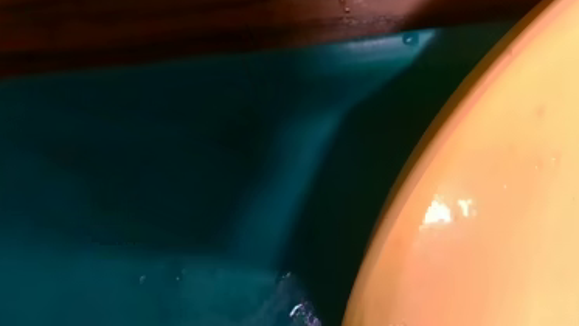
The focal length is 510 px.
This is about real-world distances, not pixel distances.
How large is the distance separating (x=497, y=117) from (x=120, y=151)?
0.073m

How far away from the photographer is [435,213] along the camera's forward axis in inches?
3.55

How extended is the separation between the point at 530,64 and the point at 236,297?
7.8 cm

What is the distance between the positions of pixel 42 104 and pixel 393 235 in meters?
0.070

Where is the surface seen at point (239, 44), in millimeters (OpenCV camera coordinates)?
(-9, -23, 99)

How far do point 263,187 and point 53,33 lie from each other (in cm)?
4.8

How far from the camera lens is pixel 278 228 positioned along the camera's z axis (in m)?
0.109

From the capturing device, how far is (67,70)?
0.100 m

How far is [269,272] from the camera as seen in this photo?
113 mm

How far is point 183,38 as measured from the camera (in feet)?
0.323

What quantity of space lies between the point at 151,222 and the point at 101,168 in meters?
0.015

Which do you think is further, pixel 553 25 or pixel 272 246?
pixel 272 246

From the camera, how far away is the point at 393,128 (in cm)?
10.1

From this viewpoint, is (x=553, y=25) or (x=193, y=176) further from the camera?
(x=193, y=176)

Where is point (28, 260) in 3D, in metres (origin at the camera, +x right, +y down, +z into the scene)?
(-0.054, 0.020, 0.110)

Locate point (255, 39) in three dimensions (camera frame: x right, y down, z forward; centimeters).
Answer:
(-0.6, -2.4, 9.9)

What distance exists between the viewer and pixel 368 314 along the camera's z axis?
0.093 meters

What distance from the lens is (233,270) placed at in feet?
0.369

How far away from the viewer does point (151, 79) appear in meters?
0.100

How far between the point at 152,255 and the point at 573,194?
87 mm
